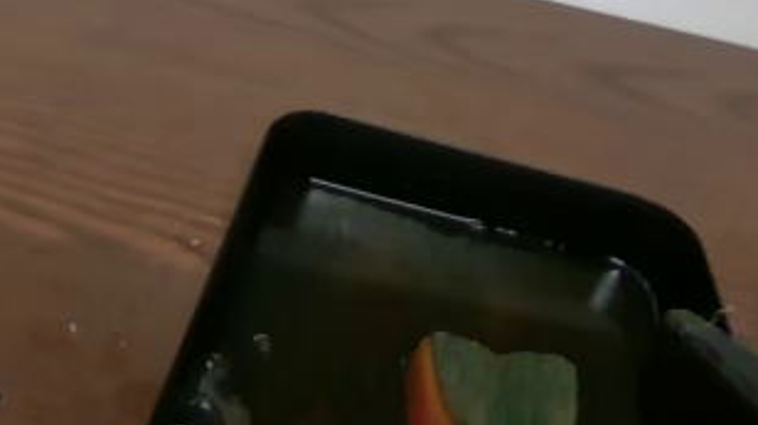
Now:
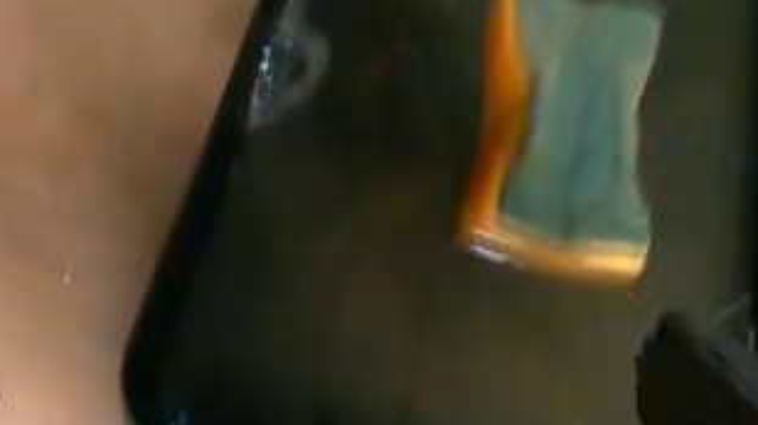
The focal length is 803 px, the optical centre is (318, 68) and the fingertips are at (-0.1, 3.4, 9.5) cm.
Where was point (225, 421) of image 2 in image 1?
out of view
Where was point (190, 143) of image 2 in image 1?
out of view
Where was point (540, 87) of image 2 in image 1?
out of view
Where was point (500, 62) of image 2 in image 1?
[426, 417]
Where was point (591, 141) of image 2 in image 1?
out of view
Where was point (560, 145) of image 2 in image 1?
out of view
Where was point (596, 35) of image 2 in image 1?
[517, 383]
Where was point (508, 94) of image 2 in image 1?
out of view
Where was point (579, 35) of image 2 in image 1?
[500, 384]
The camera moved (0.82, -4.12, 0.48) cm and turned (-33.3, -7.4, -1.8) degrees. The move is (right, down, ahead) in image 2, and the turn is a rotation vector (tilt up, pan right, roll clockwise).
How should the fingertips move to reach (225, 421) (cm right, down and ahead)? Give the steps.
Match in image 1: out of view, so can't triangulate
Depth by eye: about 22.7 cm
Right of the camera = (x - centre x) * depth / focal length = (225 - 318) * 22.7 / 803 = -2.6 cm
Down from the camera = (y - centre y) * depth / focal length = (421 - 68) * 22.7 / 803 = 10.0 cm
From the fingertips = (right, down, depth) - fingertips = (-2.6, 10.0, 22.7) - (-0.1, 3.4, 9.5) = (-2.5, 6.6, 13.2) cm
Is that point where the fingertips would close? no
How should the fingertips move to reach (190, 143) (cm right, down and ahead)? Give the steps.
Match in image 1: out of view, so can't triangulate
Depth by eye: about 25.9 cm
Right of the camera = (x - centre x) * depth / focal length = (190 - 318) * 25.9 / 803 = -4.1 cm
Down from the camera = (y - centre y) * depth / focal length = (143 - 68) * 25.9 / 803 = 2.4 cm
From the fingertips = (right, down, depth) - fingertips = (-4.1, 2.4, 25.9) - (-0.1, 3.4, 9.5) = (-4.0, -1.0, 16.4) cm
Is that point where the fingertips would close? no
